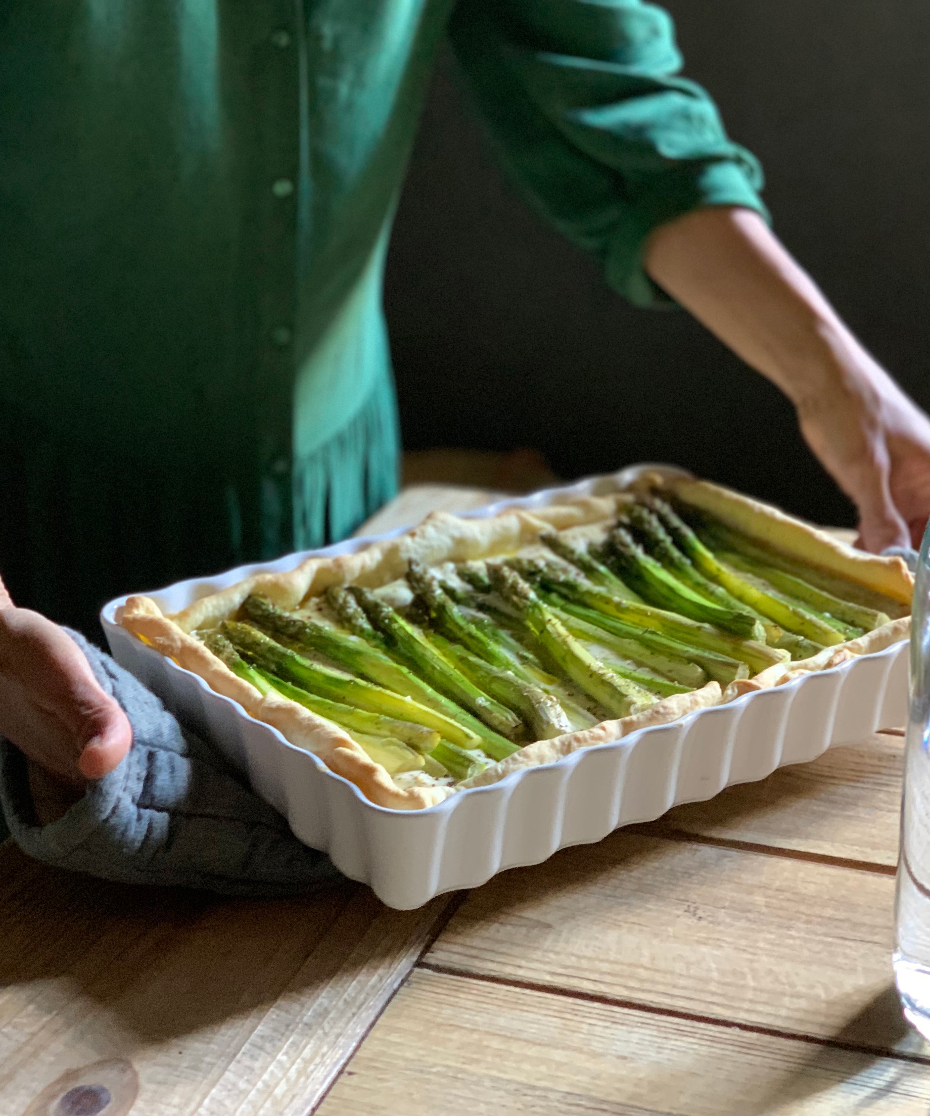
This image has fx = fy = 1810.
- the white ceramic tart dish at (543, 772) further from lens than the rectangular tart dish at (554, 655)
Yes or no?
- No
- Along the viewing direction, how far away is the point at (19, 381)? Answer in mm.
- Approx. 936 millimetres
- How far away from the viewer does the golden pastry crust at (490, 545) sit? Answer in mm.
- Approx. 858 millimetres
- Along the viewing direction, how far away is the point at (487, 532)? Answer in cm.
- Approx. 85.8 centimetres
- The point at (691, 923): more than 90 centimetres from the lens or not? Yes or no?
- No
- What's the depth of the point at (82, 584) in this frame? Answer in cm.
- Approx. 99.7 centimetres
